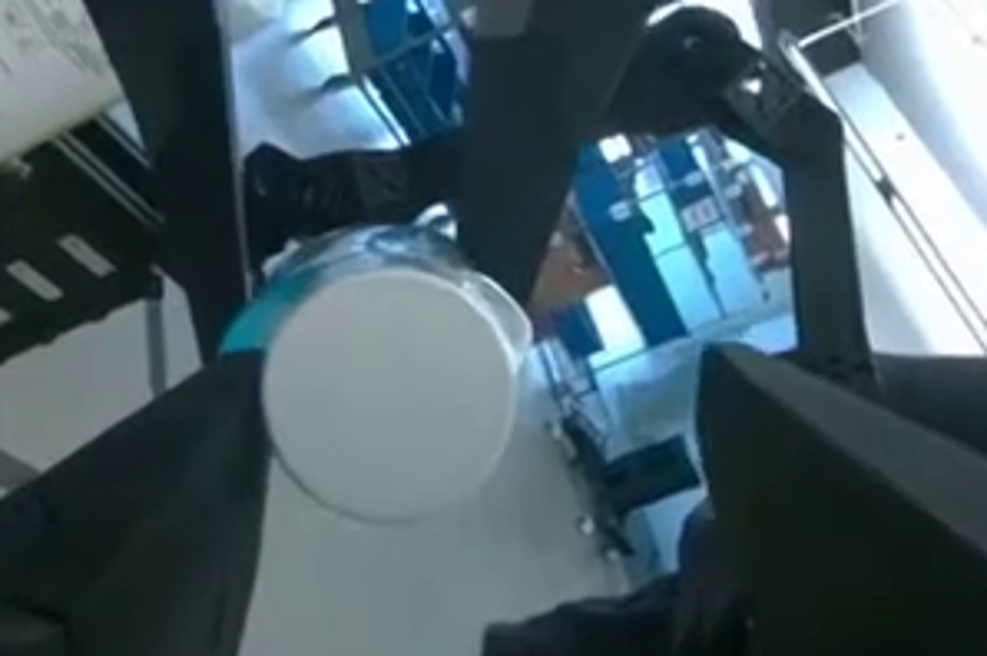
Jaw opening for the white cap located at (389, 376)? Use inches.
0.9 inches

